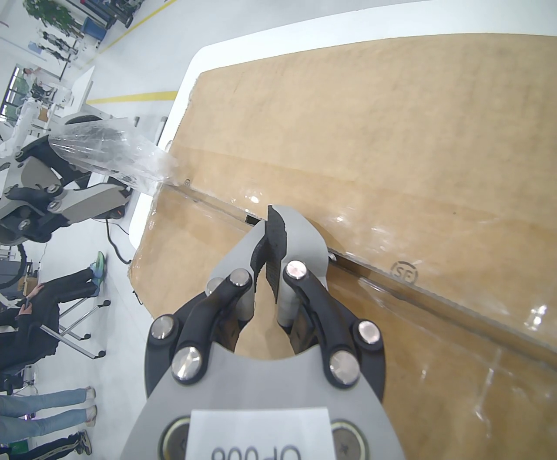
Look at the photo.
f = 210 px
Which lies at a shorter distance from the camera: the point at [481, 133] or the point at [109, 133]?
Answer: Should be the point at [481, 133].
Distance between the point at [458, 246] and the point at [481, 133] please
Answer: Close to 4.7 centimeters.
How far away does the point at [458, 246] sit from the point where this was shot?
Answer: It's 7.7 centimeters away.
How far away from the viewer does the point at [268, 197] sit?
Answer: Depth: 13.4 centimeters.
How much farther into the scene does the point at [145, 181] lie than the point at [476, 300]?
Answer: It's 14.4 centimeters farther away.
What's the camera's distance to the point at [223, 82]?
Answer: Roughly 18.5 centimeters from the viewpoint.
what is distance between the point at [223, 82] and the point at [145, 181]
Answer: My estimate is 12.6 centimeters.
